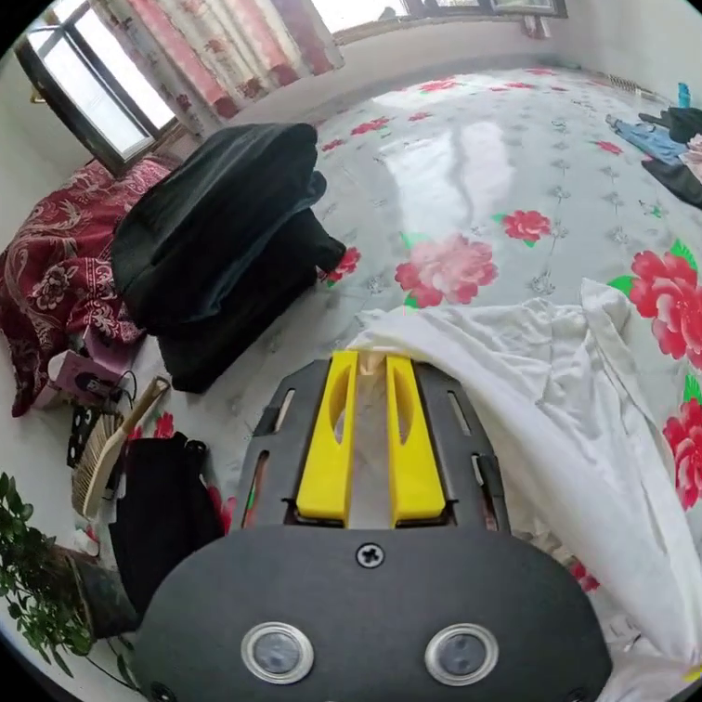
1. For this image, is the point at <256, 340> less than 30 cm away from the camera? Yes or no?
No
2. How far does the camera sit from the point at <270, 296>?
I'd estimate 42.1 cm.
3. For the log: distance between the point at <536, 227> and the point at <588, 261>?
10.0 cm or so.
